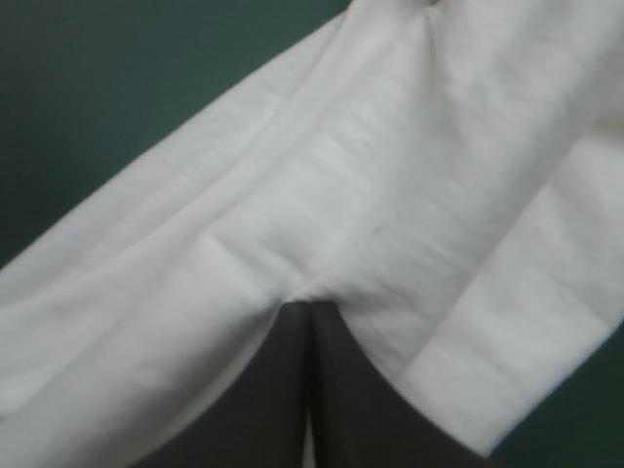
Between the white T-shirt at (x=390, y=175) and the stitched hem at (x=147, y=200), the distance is 60 millimetres.
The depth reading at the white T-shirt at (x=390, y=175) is 121 millimetres.
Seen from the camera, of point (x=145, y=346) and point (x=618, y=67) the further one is point (x=618, y=67).
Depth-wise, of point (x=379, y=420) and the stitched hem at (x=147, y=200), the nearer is point (x=379, y=420).
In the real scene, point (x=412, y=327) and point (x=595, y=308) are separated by 51 millimetres, point to point.
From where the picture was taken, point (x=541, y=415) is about 136 millimetres away.
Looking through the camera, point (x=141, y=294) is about 116 millimetres away.
